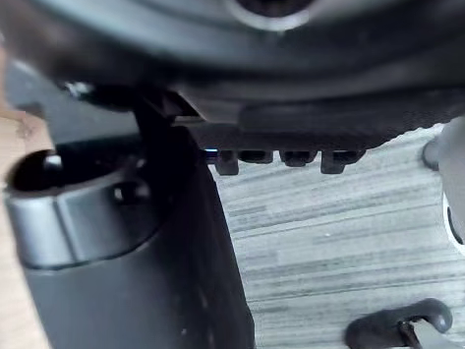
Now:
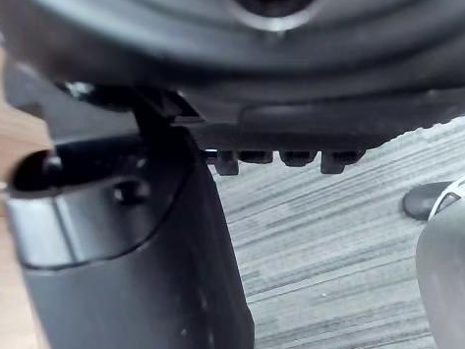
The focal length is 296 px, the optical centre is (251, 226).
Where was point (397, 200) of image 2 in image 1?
[417, 148]
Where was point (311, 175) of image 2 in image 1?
hidden
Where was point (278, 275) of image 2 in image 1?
[285, 212]
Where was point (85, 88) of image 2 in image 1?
on the gripper
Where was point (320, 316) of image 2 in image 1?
[321, 255]
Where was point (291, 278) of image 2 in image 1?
[297, 216]
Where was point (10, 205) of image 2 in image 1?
on the gripper
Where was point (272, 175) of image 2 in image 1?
hidden
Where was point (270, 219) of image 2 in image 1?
hidden
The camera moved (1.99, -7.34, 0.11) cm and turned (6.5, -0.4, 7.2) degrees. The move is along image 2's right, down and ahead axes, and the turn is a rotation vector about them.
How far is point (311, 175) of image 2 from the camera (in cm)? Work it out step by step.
In image 1: hidden, so can't triangulate
Depth ≈ 62.5 cm
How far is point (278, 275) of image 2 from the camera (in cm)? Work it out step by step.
In image 1: (285, 212)
Lens distortion: small
Corrected for the turn = (285, 212) rotated by (-6.5, 0.4, -7.2) degrees = (287, 241)
Parallax in y = 241 − 275 = -34 px
Pixels from centre = 241 − 226 = 15 px
Depth = (focal length × move down − pixels from centre × move ahead) / parallax = (296 × (-7.34) − 15 × 0.11) / (-34) = (-2172.64 − 1.65) / (-34) = -2174.29 / (-34) = 63.9 cm
